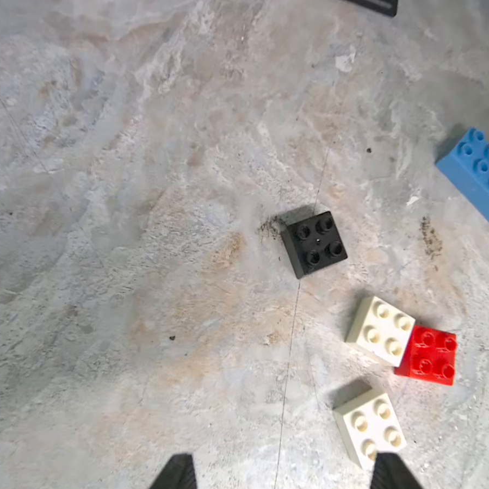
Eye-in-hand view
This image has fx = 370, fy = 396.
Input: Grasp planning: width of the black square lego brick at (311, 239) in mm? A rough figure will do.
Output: 35 millimeters
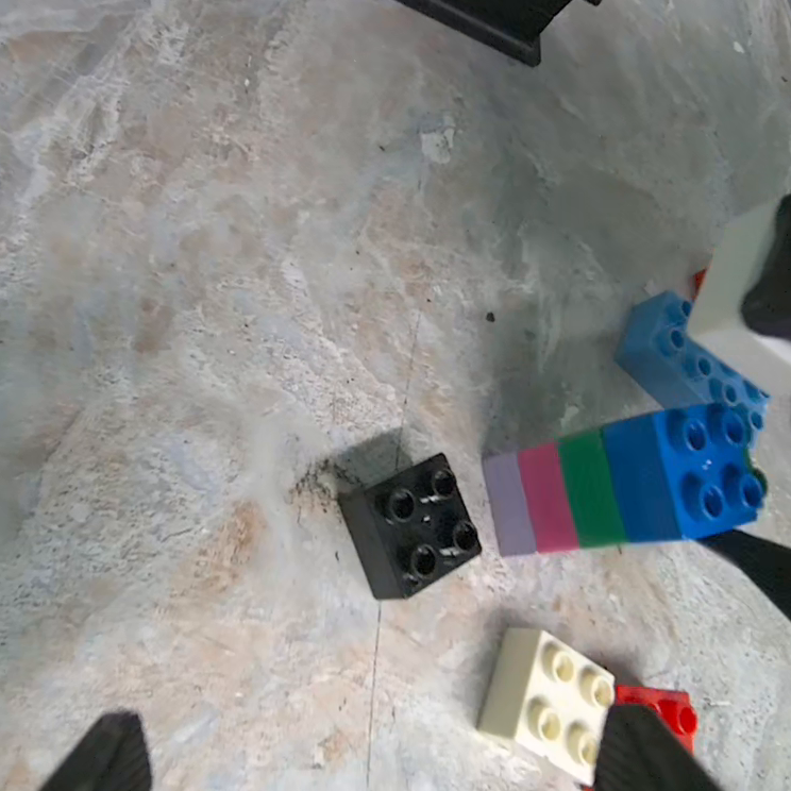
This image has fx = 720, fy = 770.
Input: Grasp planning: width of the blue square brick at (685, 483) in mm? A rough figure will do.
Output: 39 millimeters
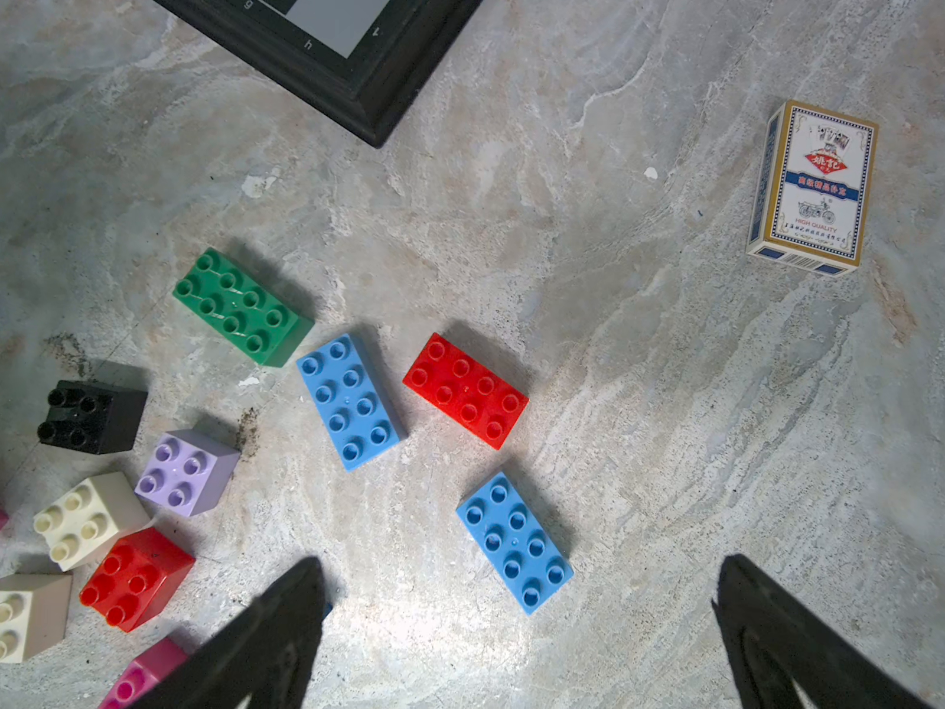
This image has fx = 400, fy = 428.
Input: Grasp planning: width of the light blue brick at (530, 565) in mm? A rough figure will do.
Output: 31 millimeters
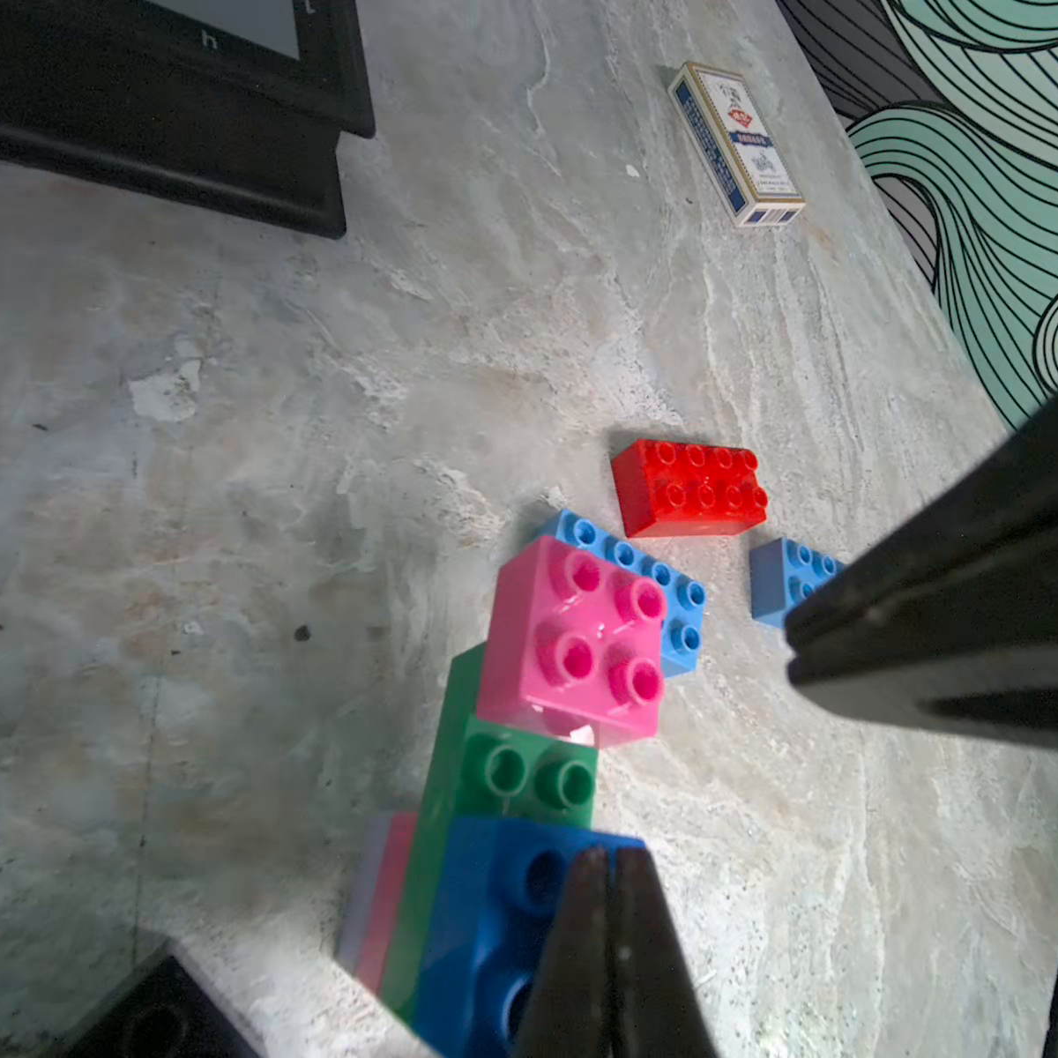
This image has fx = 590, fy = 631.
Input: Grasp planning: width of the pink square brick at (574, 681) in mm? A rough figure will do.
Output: 32 millimeters
